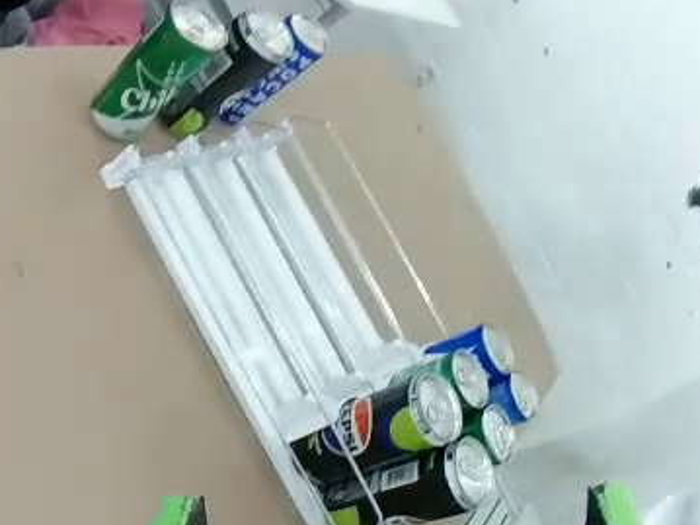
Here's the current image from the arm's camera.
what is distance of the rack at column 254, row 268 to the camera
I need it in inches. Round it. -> Approximately 25 inches.
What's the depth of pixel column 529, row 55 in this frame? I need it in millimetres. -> Around 1759 millimetres.
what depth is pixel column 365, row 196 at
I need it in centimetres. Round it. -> It's roughly 85 centimetres from the lens.
